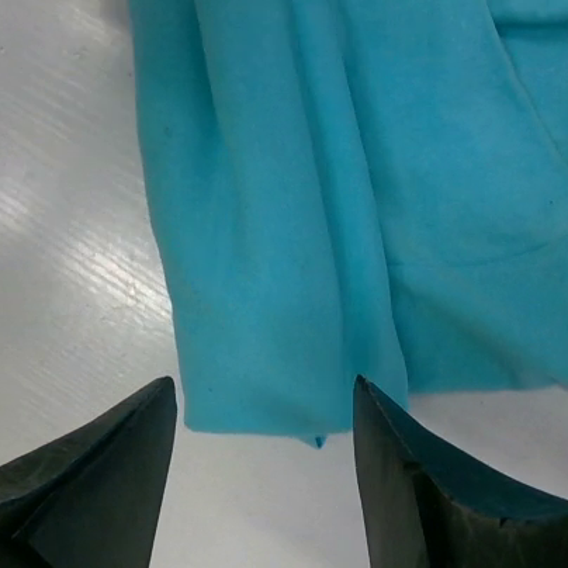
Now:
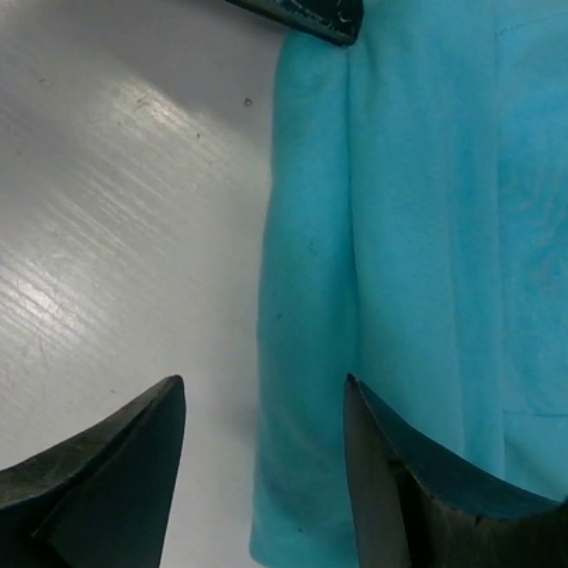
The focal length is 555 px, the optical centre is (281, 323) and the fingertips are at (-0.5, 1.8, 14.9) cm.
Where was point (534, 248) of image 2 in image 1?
[410, 96]
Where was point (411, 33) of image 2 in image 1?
out of view
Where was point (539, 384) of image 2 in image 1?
[444, 234]
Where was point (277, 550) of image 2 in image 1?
[201, 413]
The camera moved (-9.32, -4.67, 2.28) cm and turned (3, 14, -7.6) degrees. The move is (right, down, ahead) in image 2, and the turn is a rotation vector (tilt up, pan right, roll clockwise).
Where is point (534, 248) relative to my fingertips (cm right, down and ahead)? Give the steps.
Same point in image 1: (410, 96)
Lens distortion: small
Corrected for the turn = (410, 96) rotated by (-3, -14, 7.6) degrees = (297, 145)
Disparity in x = 297 - 534 = -237 px
Pixels from centre = 297 - 281 = 16 px
Depth = (focal length × move right - pixels from centre × move ahead) / disparity = (555 × (-9.32) - 16 × 2.28) / (-237) = (-5172.6 - 36.48) / (-237) = -5209.08 / (-237) = 22.0 cm
Right of the camera = (x - centre x) × depth / focal length = (534 - 281) × 22.0 / 555 = 10.0 cm
Down from the camera = (y - centre y) × depth / focal length = (248 - 323) × 22.0 / 555 = -3.0 cm
From the fingertips = (right, down, depth) - fingertips = (10.0, -3.0, 22.0) - (-0.5, 1.8, 14.9) = (10.5, -4.8, 7.1) cm
Between the fingers? no
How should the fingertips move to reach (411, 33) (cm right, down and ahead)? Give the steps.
Same point in image 1: out of view, so can't triangulate
Estimated depth ≈ 18.5 cm
Right of the camera = (x - centre x) × depth / focal length = (411 - 281) × 18.5 / 555 = 4.3 cm
Down from the camera = (y - centre y) × depth / focal length = (33 - 323) × 18.5 / 555 = -9.7 cm
From the fingertips = (right, down, depth) - fingertips = (4.3, -9.7, 18.5) - (-0.5, 1.8, 14.9) = (4.8, -11.5, 3.6) cm
Between the fingers? no
